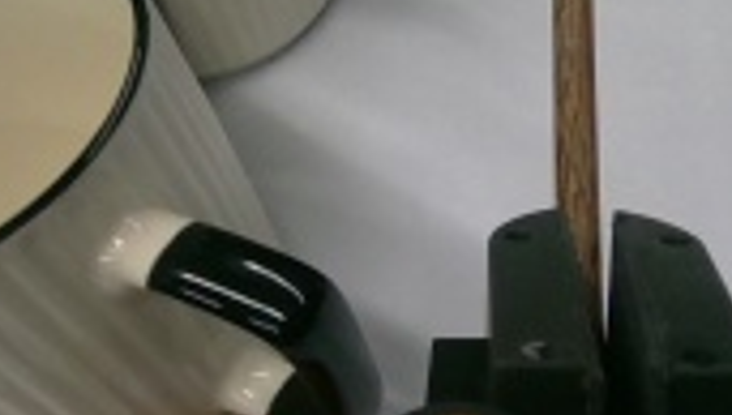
Prompt: what depth is the point at [32, 100] at
Give it in m. No need to be exact.
Response: about 0.22 m

Prompt: how far away is the point at [151, 96] from the camera in this shot
Give it in m. No need to be exact.
Response: about 0.16 m

Prompt: Which sits in front relative to the camera, the point at [712, 374] or the point at [70, 14]?
Response: the point at [712, 374]

